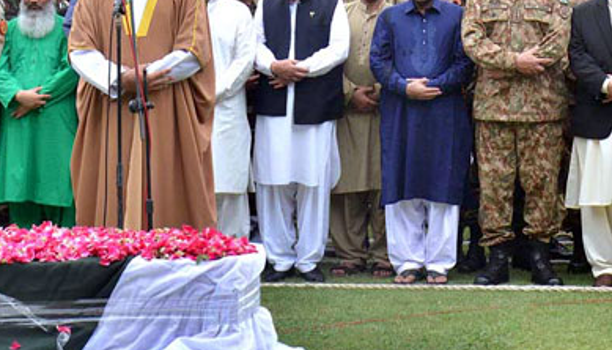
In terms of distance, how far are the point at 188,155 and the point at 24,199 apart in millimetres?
1812

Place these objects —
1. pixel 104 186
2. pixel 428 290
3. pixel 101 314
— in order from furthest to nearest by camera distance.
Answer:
pixel 428 290
pixel 104 186
pixel 101 314

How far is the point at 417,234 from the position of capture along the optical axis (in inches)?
306

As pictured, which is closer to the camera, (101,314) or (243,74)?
(101,314)

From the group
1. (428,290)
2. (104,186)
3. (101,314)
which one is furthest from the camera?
(428,290)

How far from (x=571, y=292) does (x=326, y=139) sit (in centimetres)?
172

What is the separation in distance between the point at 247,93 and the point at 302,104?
57 cm

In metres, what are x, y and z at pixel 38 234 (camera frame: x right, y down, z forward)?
(-0.98, 0.22, 4.79)

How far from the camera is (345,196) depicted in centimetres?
818

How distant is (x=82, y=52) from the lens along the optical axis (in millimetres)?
6134

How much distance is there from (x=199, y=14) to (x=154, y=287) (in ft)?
6.80

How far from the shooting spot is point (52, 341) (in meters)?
4.40

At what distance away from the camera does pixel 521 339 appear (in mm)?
5956

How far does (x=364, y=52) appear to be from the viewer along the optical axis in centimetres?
809

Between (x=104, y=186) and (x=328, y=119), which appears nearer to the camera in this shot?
(x=104, y=186)

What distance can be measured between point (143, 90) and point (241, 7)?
2463 millimetres

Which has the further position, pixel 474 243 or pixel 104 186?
pixel 474 243

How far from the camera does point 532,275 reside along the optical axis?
302 inches

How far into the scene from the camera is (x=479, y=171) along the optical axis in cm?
777

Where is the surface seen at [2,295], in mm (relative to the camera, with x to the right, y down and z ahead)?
(-1025, 406, 4421)

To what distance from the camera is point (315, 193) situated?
7.89m

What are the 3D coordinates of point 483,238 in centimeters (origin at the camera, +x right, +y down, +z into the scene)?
(104, 37, 764)

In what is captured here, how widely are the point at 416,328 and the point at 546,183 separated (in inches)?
67.4
